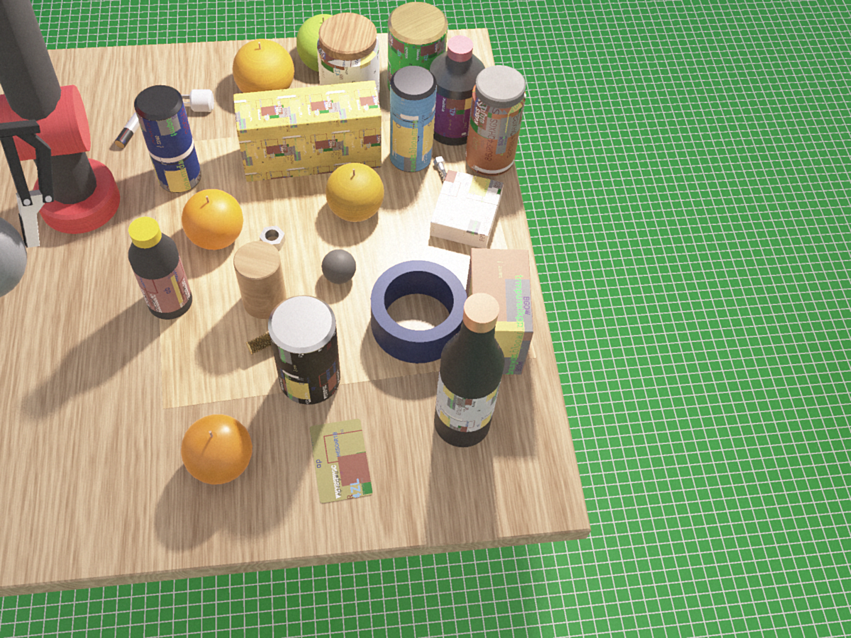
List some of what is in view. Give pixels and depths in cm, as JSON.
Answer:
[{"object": "bottle", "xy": [158, 269], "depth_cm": 96.8}]

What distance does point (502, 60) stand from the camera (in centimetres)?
227.3

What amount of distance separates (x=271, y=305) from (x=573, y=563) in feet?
2.855

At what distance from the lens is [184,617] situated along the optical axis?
1.576 metres

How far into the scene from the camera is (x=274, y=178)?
1.155 meters

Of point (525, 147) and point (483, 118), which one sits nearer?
point (483, 118)

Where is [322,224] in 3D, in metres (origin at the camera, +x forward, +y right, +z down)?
(1.125, -0.123, -0.113)

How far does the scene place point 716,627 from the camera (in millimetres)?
1602

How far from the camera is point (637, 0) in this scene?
7.880 ft

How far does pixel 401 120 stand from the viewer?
109.1 centimetres

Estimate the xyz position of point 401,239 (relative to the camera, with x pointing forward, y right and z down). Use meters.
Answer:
(1.118, -0.028, -0.095)

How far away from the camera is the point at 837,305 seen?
1948mm

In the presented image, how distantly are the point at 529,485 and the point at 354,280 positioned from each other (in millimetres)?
310

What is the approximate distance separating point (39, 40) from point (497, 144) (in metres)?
0.506

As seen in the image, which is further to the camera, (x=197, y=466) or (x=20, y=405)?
(x=20, y=405)

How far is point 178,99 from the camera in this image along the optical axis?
1.039 metres

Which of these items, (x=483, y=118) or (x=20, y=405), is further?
(x=483, y=118)

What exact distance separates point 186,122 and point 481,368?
468 millimetres
